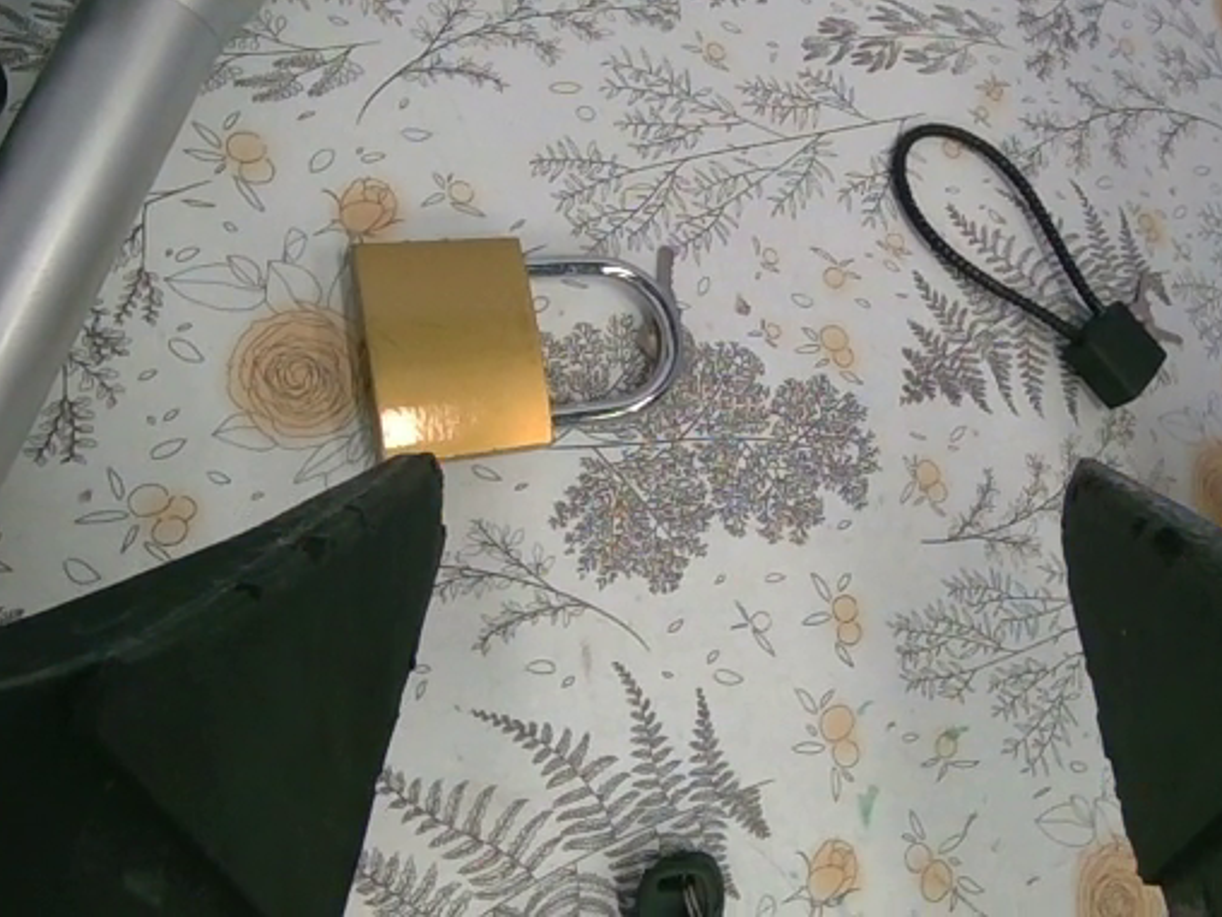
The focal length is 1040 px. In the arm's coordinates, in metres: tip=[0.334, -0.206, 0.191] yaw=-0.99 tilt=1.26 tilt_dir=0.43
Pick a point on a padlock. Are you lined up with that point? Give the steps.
Padlock: at (443, 290)
Going straight down, the gripper lands at: (486, 607)
Error right in the picture ≈ -0.025 m
Error up in the picture ≈ 0.088 m
Picture right, in the arm's axes = (cos(yaw), sin(yaw)) = (cos(-0.99), sin(-0.99)) = (0.549, -0.836)
Picture up, in the arm's axes = (-sin(yaw), cos(yaw)) = (0.836, 0.549)
Move = error right × picture right + error up × picture up = -0.025 × (0.549, -0.836) + 0.088 × (0.836, 0.549) = (0.060, 0.069) m
New position = tip + move = (0.334, -0.206) + (0.060, 0.069) = (0.394, -0.137) m
Distance to move = √(0.060² + 0.069²) = 0.091 m
Lined up (within 0.02 m)? 0.091 ≥ 0.02, so no
